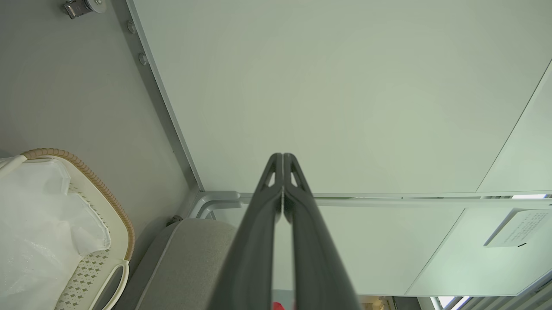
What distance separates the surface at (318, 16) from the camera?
I'd estimate 50.6 centimetres.
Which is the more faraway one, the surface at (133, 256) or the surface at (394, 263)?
The more distant is the surface at (394, 263).
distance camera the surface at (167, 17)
Approximately 53.7 centimetres.
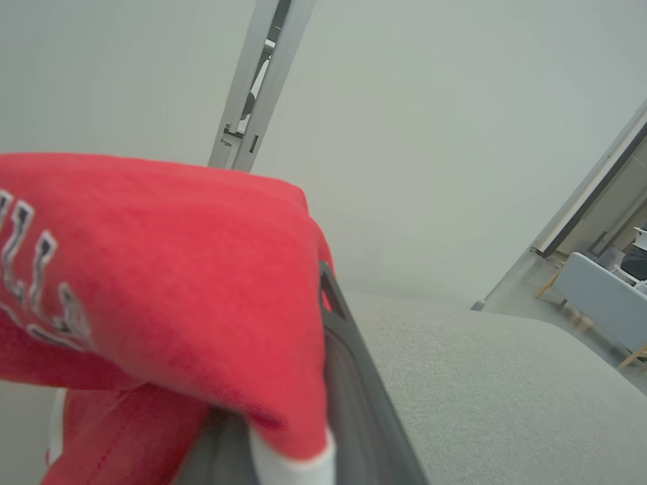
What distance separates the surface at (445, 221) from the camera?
I'd estimate 93.5 centimetres.
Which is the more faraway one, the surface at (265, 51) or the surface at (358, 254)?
The more distant is the surface at (358, 254).
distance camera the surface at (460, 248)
Approximately 102.3 centimetres.
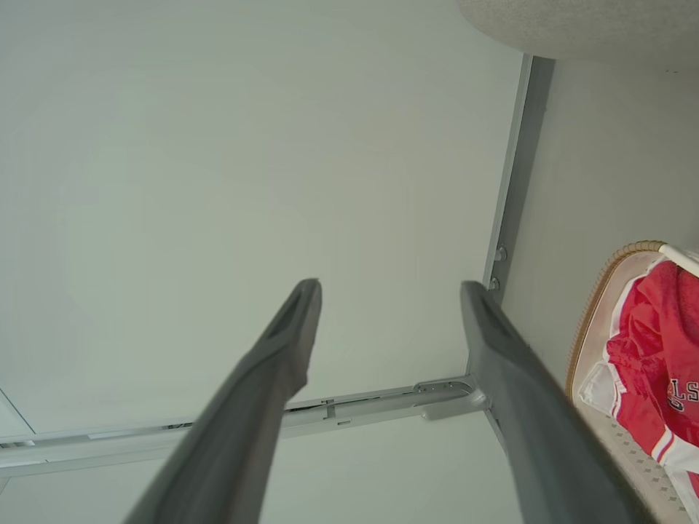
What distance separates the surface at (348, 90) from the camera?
I'd estimate 62.0 centimetres.
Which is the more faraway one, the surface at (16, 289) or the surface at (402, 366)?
The more distant is the surface at (402, 366).
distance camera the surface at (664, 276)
Approximately 28.6 centimetres.
